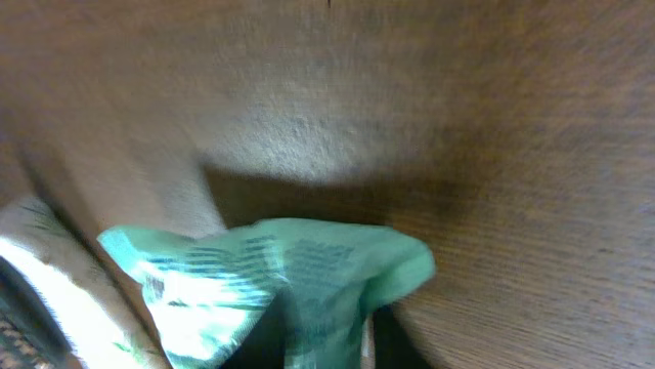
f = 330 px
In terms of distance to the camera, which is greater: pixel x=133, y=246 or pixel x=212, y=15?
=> pixel x=133, y=246
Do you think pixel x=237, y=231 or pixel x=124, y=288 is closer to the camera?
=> pixel x=237, y=231
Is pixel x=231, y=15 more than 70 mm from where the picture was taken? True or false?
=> True
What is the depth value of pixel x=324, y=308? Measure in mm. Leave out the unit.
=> 77
